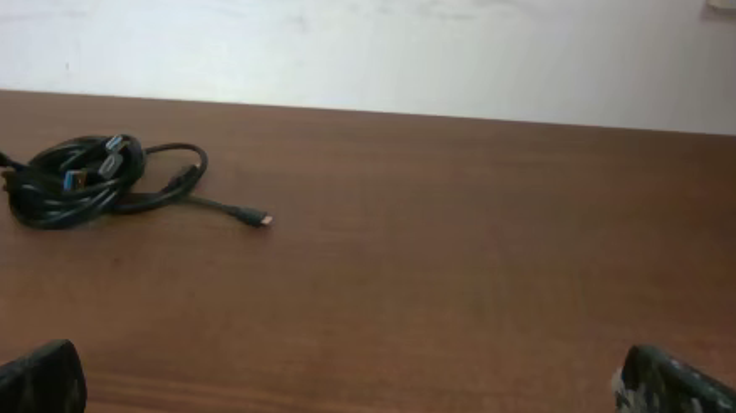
the point at (x=708, y=148) distance from the point at (x=47, y=47) (m) = 0.733
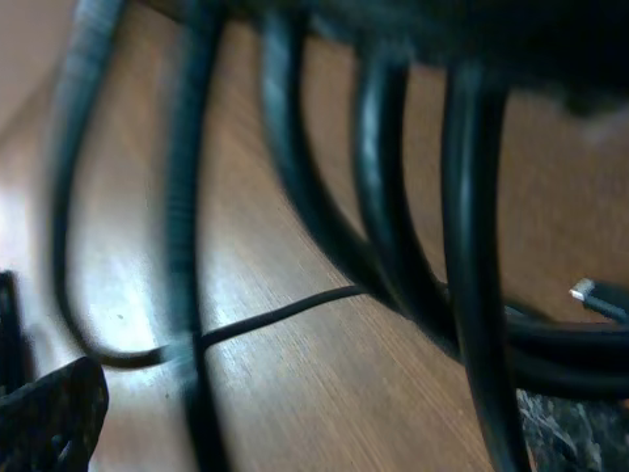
the point at (x=47, y=104) distance from the point at (x=39, y=20) (m) = 0.153
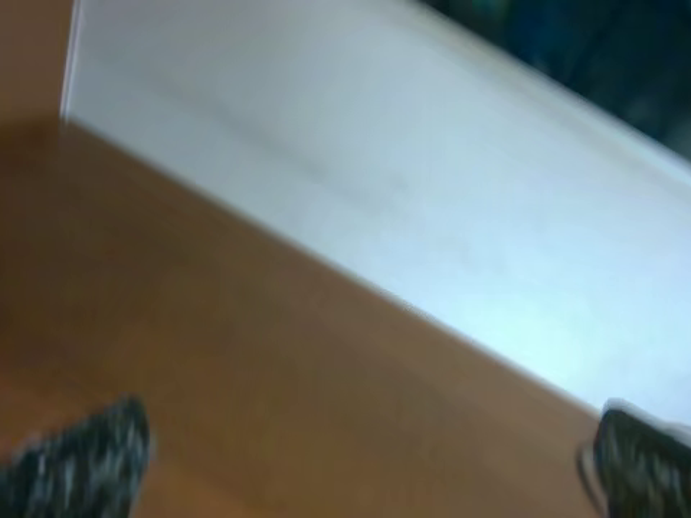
the point at (x=172, y=289) distance from the point at (x=593, y=118) (m) = 0.552
